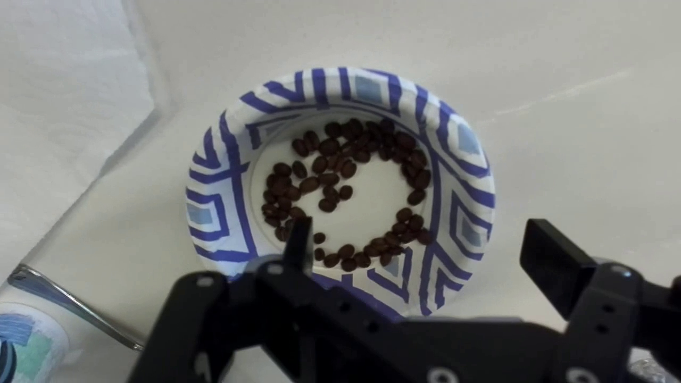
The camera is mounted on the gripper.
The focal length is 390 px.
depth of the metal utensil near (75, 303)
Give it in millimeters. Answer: 255 mm
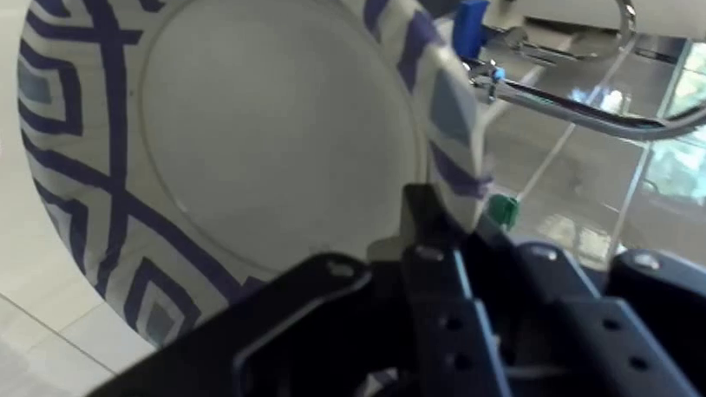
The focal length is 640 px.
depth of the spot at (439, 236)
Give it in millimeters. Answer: 141 mm
